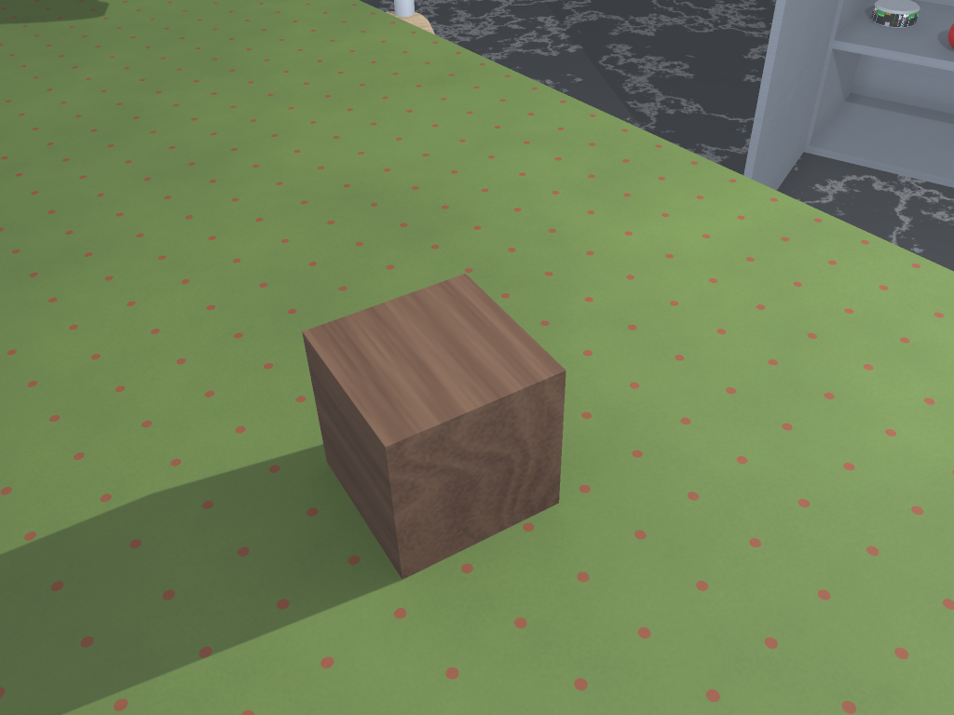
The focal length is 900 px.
Is the cube located at (438, 419) more than 9 cm from where the picture was taken? (Y/N)
Y
How far is the surface at (368, 523) from me, looking through this camera, in centimetres?
The camera depth at the surface at (368, 523) is 19.2 cm.
Camera-to-surface at (422, 557) range, in centimetres?
Along the camera's viewing axis, the surface at (422, 557) is 18.2 cm out.
Which is nearest the camera out of the surface at (810, 173) and the surface at (713, 598)?
Looking at the surface at (810, 173) and the surface at (713, 598), the camera sits closer to the surface at (713, 598).
distance camera the surface at (663, 23)
Report lengths in centimetres.
The surface at (663, 23) appears at a camera distance of 248.1 cm.
Camera-wise, the surface at (866, 128) or the surface at (498, 398), which is closer?
Of the surface at (498, 398) and the surface at (866, 128), the one nearer the lens is the surface at (498, 398).
